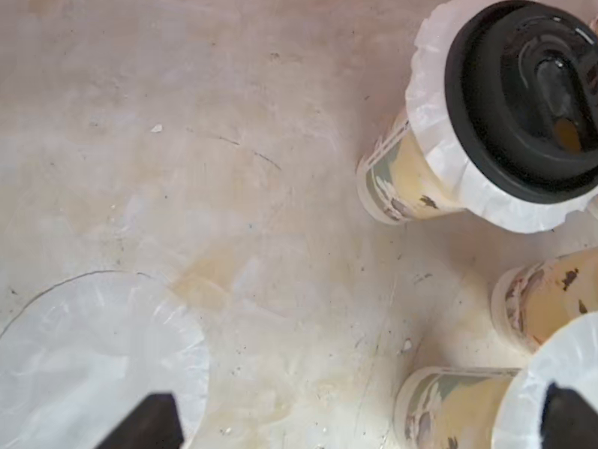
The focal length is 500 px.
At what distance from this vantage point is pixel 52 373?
320mm

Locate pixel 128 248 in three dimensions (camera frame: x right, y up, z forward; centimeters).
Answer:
(-10.3, -1.1, 33.8)

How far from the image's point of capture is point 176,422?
11.0cm

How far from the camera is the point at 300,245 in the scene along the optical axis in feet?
1.183

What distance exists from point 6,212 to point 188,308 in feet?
0.393

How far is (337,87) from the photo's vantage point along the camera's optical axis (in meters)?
0.383

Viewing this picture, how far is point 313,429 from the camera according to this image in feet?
1.137

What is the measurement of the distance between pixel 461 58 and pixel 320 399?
231 mm

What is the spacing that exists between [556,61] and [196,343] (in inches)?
10.06

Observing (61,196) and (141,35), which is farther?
(141,35)

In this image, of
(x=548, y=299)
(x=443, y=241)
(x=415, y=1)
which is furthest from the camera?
(x=415, y=1)

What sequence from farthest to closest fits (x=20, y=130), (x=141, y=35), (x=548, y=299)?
(x=141, y=35) → (x=20, y=130) → (x=548, y=299)

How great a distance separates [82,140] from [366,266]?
20.5cm

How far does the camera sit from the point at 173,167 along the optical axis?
350 millimetres

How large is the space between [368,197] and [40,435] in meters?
0.227

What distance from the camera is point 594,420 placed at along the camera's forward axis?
0.273 ft

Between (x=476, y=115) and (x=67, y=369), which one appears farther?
(x=67, y=369)

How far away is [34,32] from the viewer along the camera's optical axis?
342mm

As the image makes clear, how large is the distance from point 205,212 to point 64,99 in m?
0.114

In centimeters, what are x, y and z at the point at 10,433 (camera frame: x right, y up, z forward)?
(-15.1, -10.0, 31.4)

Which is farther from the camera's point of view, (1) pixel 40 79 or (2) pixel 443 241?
(2) pixel 443 241

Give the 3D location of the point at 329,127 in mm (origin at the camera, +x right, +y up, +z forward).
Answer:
(24, 70, 377)

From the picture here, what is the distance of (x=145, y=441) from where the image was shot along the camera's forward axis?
95 millimetres
